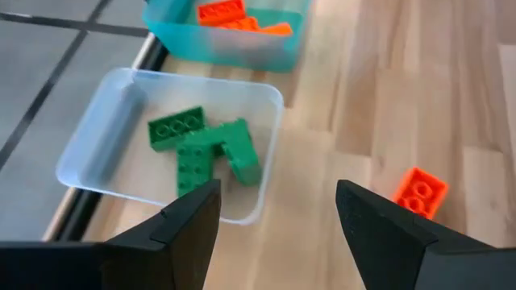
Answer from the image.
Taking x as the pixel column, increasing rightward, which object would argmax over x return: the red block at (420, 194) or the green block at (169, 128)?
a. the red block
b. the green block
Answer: a. the red block
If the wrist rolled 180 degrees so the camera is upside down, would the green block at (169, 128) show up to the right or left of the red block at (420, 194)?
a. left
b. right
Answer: b. right
